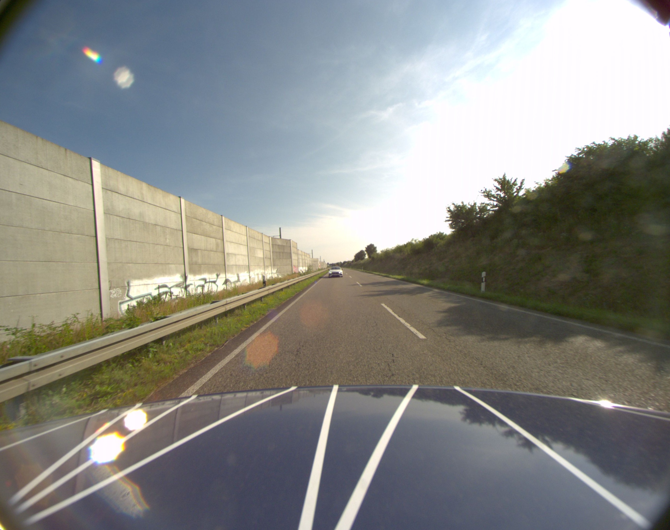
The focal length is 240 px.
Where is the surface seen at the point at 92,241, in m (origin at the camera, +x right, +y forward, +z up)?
(-9.30, 8.96, 1.01)

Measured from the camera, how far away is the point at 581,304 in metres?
8.30

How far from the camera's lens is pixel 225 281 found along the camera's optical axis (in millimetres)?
18901

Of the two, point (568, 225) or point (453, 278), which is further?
point (453, 278)

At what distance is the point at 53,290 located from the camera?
7640mm

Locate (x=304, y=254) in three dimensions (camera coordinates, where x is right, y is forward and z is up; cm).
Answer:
(-848, 6328, 346)

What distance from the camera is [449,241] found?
2846cm

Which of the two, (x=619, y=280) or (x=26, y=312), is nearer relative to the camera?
(x=26, y=312)

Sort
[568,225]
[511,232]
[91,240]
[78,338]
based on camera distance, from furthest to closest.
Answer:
[511,232]
[568,225]
[91,240]
[78,338]

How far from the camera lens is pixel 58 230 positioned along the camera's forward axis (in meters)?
7.90

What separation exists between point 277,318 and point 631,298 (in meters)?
11.1

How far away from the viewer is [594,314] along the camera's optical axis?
7.40 m

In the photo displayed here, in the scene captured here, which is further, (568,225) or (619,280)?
(568,225)

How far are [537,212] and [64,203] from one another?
23.6 metres

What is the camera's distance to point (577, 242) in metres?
11.4

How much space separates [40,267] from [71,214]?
6.99ft

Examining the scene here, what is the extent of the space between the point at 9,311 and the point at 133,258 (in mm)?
4414

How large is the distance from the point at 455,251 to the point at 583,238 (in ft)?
39.0

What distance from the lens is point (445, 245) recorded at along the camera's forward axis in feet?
98.8

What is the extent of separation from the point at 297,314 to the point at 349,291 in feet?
23.9

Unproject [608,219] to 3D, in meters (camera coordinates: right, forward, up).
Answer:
(13.00, 11.23, 2.29)

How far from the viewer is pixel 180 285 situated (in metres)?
13.7

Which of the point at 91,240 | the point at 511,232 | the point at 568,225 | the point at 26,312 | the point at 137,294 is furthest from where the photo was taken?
the point at 511,232
